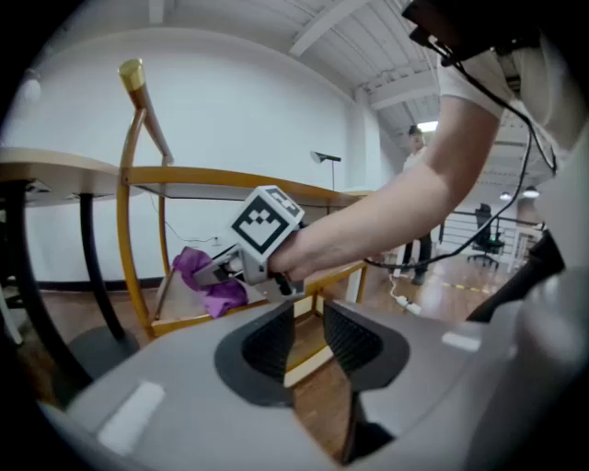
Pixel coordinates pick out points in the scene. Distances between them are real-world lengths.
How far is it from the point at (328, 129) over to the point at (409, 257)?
Best guess: 1.935 m.
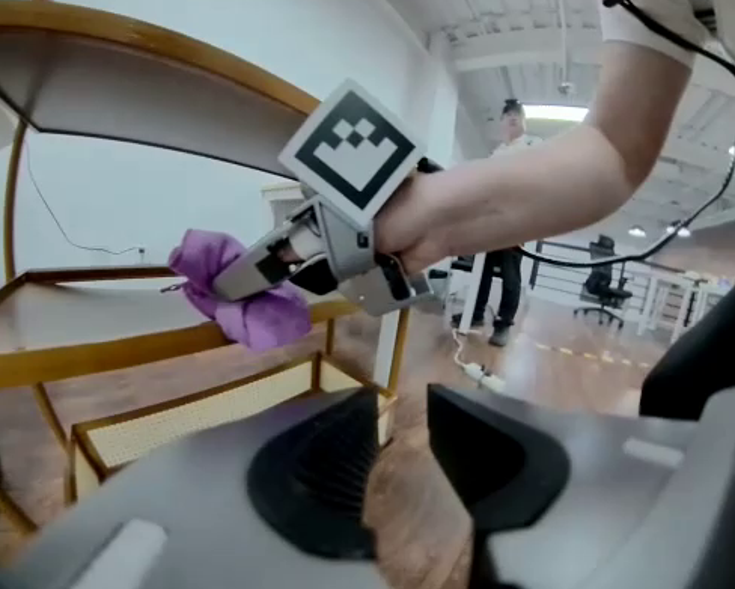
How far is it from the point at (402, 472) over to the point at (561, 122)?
Best guess: 4.137 m.
